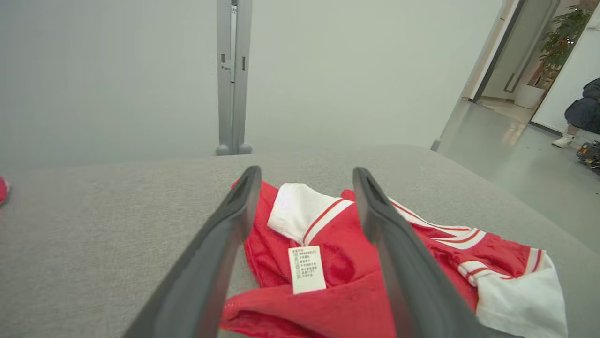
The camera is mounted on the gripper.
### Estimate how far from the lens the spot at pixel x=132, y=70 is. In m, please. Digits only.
0.529

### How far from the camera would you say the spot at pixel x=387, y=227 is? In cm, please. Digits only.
7.7

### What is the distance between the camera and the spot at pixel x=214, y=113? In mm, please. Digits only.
656

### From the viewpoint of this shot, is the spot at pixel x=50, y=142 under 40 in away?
yes

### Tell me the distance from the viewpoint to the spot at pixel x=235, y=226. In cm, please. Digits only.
7.7

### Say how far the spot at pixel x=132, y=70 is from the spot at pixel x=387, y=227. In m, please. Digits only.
0.665

